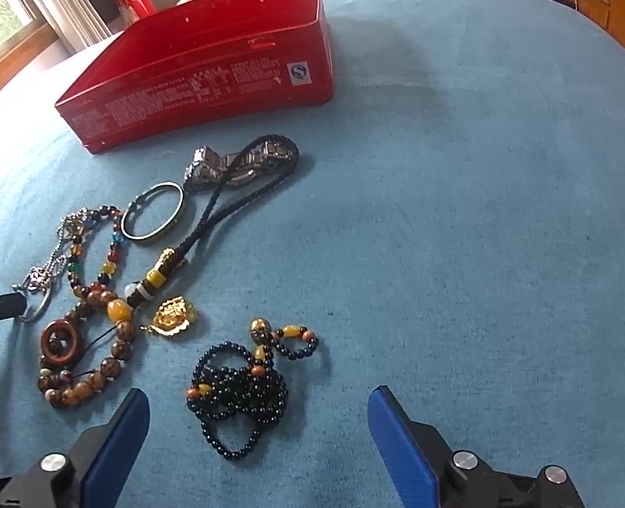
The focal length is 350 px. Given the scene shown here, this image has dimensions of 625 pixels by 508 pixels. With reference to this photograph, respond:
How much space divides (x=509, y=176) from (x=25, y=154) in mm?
548

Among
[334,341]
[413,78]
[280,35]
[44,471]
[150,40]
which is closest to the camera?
[44,471]

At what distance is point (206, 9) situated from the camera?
0.358m

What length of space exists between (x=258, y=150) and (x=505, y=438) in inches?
8.40

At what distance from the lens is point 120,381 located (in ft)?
0.512

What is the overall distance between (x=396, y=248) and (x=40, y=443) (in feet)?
0.784

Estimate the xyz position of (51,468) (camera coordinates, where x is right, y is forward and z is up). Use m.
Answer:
(-0.058, 0.050, -0.047)

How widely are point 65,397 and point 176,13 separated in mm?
461

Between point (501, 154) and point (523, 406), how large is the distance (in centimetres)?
15.9

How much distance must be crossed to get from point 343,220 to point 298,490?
13.8cm

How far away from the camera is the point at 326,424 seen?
5.31 inches

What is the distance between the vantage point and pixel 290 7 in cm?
36.1

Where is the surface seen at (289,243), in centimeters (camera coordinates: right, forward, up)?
(-1.2, 18.8, 0.5)

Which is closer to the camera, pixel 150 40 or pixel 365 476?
pixel 365 476

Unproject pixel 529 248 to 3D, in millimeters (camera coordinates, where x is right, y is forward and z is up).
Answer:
(122, 167, 7)

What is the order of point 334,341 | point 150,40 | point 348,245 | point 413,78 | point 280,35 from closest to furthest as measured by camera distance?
point 334,341 < point 348,245 < point 280,35 < point 413,78 < point 150,40

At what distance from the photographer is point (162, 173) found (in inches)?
9.49

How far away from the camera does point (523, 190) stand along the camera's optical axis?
188 mm

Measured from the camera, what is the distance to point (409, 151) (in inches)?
8.47

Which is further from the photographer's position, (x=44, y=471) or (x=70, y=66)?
(x=70, y=66)

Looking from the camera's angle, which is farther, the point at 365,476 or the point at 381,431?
the point at 365,476

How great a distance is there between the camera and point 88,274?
0.200m

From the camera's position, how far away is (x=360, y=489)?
119 mm
